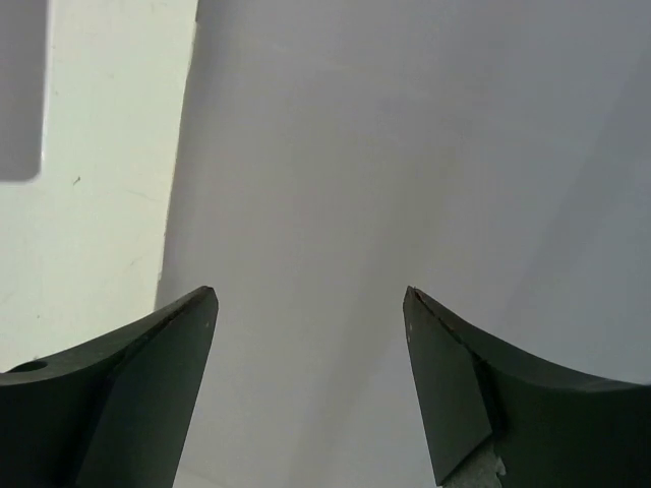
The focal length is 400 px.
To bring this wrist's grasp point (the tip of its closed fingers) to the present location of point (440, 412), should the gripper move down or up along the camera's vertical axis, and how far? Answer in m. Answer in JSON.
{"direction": "down", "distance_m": 0.026}

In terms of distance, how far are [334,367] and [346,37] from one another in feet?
1.587

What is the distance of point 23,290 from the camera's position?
0.385 m

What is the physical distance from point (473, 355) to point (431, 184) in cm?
45.8

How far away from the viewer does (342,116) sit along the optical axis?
20.34 inches

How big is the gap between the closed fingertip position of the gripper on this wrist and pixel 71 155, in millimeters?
351

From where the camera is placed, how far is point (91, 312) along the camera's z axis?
1.635 ft

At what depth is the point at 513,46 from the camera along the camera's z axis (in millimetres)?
445

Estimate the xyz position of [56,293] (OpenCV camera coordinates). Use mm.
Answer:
(-293, 47, 428)

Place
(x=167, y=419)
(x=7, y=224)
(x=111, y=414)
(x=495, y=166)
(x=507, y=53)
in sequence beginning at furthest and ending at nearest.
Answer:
(x=495, y=166) → (x=507, y=53) → (x=7, y=224) → (x=167, y=419) → (x=111, y=414)

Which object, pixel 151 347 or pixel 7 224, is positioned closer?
pixel 151 347

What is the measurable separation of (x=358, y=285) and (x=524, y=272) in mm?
226

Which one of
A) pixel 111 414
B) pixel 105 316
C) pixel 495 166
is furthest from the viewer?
pixel 105 316

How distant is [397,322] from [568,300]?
23.0 centimetres

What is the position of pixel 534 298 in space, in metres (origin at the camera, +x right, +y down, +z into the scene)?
(0.281, 0.065, 0.533)

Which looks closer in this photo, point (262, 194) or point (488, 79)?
point (488, 79)

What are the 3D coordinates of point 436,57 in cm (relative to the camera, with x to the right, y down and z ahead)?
(13.1, -22.7, 46.7)

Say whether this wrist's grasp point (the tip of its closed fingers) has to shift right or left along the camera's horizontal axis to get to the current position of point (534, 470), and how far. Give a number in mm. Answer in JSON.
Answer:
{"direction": "right", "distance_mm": 40}

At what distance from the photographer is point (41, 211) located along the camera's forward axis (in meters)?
0.372

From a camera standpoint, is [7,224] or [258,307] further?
[258,307]

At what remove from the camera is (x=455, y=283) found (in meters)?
0.553

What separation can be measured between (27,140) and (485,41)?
0.456m

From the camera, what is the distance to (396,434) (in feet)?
2.189

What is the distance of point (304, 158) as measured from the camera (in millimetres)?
547

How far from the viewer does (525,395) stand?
0.060 m

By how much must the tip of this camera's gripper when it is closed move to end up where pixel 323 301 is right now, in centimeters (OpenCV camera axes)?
(0.3, 6.3, 46.6)
